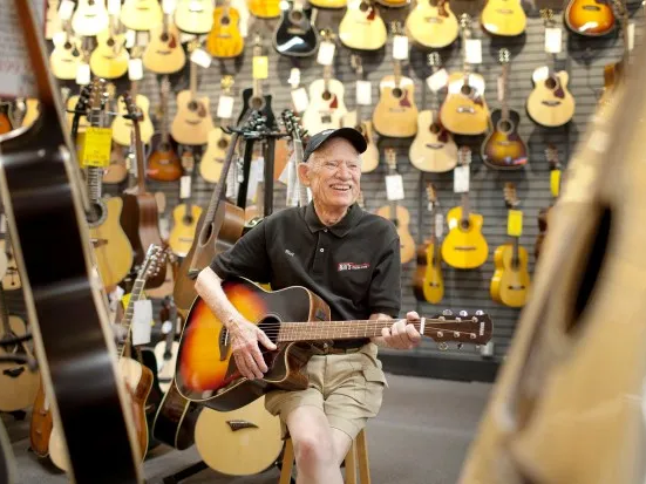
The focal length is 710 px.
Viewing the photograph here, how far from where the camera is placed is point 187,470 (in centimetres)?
306

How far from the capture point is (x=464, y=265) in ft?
16.9

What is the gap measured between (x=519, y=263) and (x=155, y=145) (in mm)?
3153

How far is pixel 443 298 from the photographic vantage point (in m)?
5.43

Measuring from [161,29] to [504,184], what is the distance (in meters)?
3.18

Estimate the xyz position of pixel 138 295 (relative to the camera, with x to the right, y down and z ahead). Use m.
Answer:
(-0.84, 0.25, 3.28)

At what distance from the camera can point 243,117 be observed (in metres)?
4.29

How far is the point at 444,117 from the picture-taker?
5.12 m

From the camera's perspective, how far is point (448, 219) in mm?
5244

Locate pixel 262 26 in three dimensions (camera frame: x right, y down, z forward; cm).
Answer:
(-51, -180, 596)

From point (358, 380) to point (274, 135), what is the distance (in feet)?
4.68

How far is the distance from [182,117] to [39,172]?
549 cm

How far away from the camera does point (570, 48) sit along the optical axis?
5153 mm

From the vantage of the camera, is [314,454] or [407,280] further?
[407,280]

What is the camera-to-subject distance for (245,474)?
9.93 ft

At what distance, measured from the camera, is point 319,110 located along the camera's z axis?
5.46 m

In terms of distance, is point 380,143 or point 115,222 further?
point 380,143

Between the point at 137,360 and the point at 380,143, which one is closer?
the point at 137,360

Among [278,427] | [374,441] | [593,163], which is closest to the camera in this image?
[593,163]

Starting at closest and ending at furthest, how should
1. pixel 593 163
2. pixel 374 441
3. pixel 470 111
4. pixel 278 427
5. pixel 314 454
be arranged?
pixel 593 163 → pixel 314 454 → pixel 278 427 → pixel 374 441 → pixel 470 111

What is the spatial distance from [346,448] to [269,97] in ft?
8.91

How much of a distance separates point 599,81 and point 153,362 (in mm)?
3669

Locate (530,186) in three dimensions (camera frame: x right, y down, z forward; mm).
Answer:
(1528, -406, 5230)
